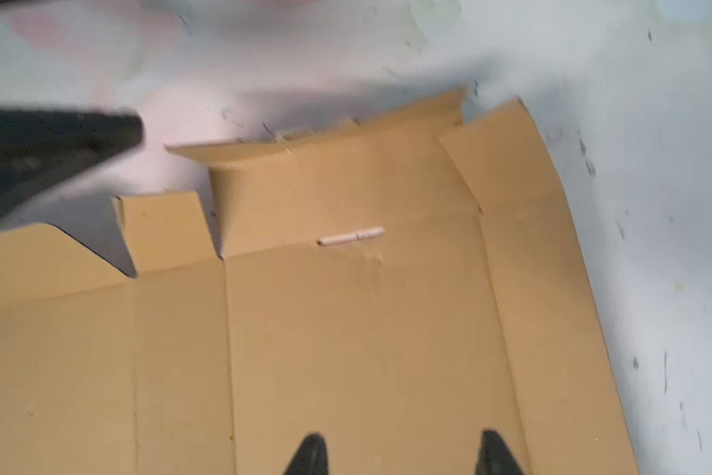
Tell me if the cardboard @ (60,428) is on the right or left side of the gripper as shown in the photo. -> left
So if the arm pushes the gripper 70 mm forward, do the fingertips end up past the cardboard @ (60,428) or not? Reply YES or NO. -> NO
